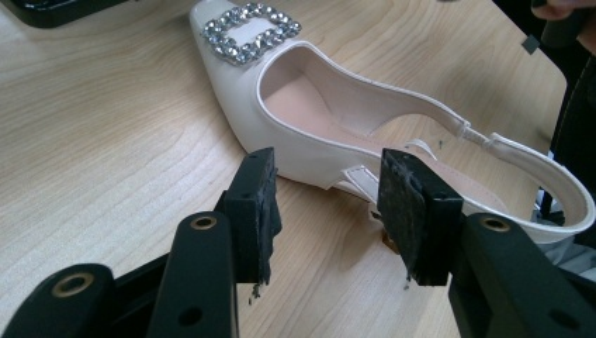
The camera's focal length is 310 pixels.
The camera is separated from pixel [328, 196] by 21 cm.
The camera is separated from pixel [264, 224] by 8 cm.
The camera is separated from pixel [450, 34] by 36 cm.
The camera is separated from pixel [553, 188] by 13 cm.
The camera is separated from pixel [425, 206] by 8 cm.
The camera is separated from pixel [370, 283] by 20 cm.
